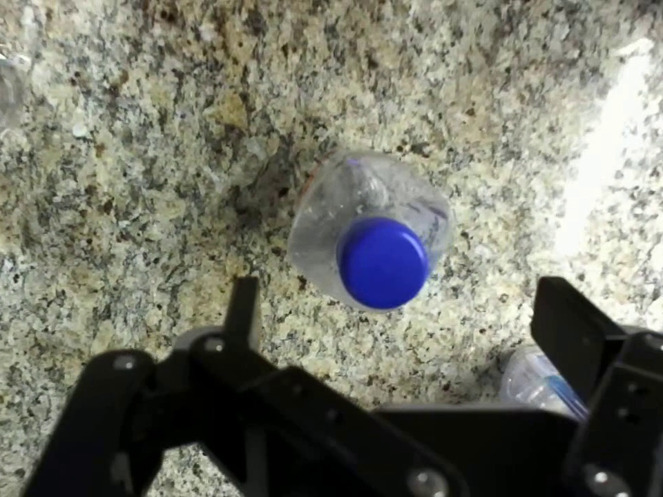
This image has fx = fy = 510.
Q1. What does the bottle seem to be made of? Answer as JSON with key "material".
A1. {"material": "clear plastic"}

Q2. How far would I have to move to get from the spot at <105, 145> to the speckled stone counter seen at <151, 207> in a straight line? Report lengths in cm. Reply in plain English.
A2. Taking depth into account, the spot at <105, 145> and the speckled stone counter seen at <151, 207> are 5.0 cm apart.

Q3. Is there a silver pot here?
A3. No, there is no silver pot in view.

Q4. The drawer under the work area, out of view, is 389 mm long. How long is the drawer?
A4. 389 mm

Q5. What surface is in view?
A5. It is a speckled, granite-like stone surface.

